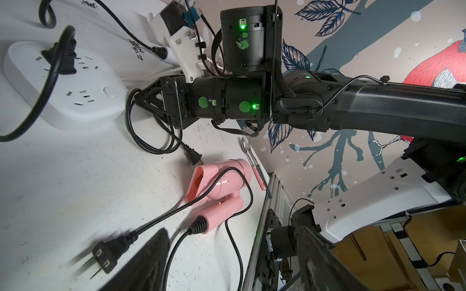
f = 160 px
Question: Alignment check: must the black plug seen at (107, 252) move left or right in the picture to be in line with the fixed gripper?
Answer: right

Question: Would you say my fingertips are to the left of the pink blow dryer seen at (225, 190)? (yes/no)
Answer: no

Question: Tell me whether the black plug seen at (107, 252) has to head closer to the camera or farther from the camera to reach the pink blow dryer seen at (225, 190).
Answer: farther

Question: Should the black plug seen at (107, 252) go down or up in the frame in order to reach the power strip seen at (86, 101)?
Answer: up

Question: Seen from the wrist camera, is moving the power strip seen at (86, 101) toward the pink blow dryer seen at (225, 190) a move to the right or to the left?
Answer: right

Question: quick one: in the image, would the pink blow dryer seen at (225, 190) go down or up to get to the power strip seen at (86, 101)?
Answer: up

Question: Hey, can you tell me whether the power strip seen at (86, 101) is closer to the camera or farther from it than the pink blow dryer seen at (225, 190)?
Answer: closer

